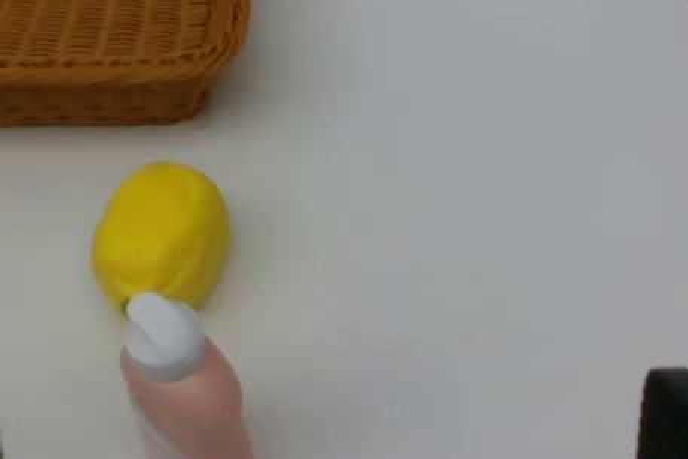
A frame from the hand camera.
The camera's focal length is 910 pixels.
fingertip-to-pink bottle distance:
218 mm
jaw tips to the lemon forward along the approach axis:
301 mm
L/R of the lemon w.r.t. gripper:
left
